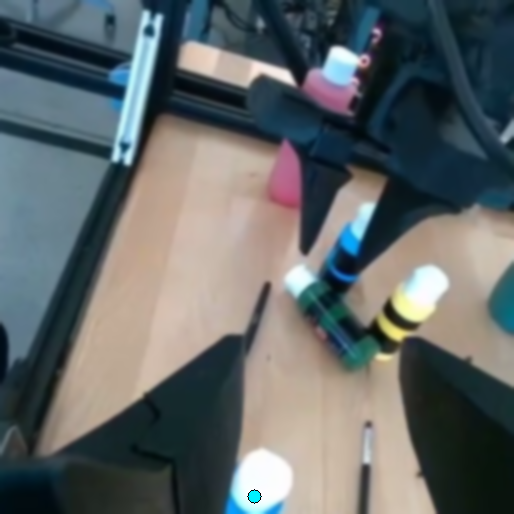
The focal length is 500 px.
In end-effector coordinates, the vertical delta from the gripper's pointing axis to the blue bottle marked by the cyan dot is 12.9 centimeters down.
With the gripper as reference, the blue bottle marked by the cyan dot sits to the left.
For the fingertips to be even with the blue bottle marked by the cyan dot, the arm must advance 9.0 centimeters.
